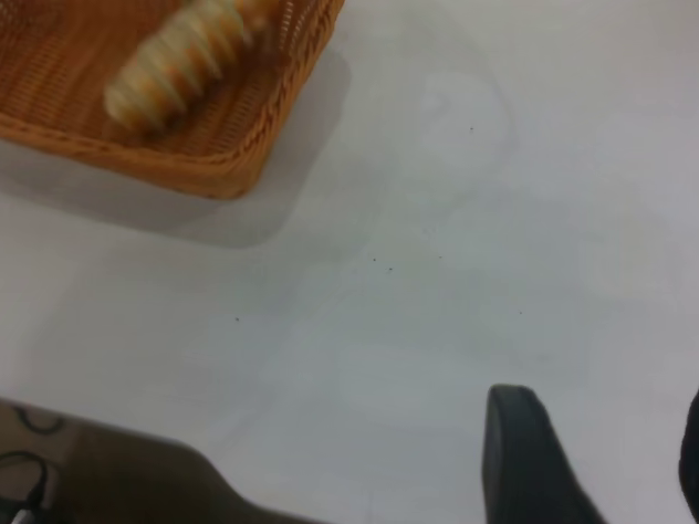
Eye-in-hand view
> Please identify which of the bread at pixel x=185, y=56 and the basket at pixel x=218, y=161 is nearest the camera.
The basket is nearer the lens.
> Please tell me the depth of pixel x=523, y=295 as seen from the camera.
Pixel x=523, y=295 sits about 0.462 metres away.
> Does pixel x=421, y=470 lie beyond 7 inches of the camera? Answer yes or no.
yes
